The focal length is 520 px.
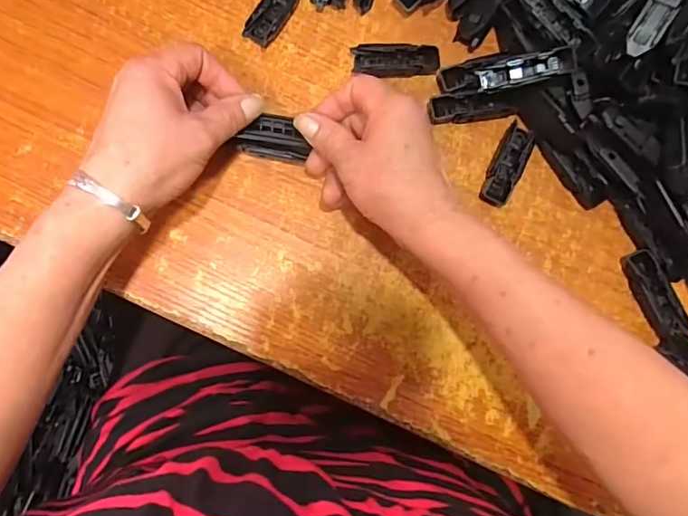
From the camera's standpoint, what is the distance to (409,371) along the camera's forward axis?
0.377 meters

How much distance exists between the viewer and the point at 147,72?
0.930 ft

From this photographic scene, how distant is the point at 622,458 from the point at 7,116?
43.2cm

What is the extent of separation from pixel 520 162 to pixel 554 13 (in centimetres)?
11.2

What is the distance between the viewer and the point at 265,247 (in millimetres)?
372

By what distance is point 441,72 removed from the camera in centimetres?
40.0

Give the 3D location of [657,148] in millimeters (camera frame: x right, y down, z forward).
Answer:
(230, -82, 397)

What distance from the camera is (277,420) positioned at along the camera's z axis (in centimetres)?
40.1

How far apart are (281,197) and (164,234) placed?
88 mm

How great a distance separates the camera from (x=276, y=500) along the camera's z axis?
0.806 ft

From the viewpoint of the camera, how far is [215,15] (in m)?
0.386

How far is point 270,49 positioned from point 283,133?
84 mm

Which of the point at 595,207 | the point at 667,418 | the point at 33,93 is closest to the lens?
the point at 667,418

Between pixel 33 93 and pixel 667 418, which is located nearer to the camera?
pixel 667 418

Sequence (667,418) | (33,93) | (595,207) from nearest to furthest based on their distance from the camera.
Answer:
(667,418) < (33,93) < (595,207)

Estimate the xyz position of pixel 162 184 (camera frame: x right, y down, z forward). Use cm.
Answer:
(-10.4, -4.2, 28.7)

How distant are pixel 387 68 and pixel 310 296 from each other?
0.181 metres

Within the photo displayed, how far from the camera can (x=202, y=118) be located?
0.302 metres

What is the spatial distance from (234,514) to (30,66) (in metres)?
0.336

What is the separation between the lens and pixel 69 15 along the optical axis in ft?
1.201

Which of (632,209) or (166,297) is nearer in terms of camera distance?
(166,297)

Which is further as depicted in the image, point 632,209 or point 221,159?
point 632,209

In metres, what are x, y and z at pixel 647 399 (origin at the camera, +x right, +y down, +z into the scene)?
(0.144, 0.067, 0.264)
